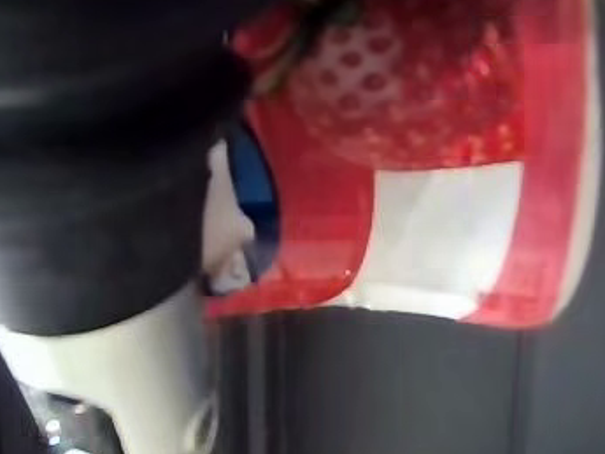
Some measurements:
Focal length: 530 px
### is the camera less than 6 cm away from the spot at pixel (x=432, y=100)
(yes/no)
no

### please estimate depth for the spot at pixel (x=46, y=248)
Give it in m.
0.060 m

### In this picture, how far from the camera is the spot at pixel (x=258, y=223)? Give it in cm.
8.9 cm

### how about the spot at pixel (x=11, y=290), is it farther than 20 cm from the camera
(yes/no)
no

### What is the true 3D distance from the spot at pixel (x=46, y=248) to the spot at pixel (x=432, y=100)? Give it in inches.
2.5 in

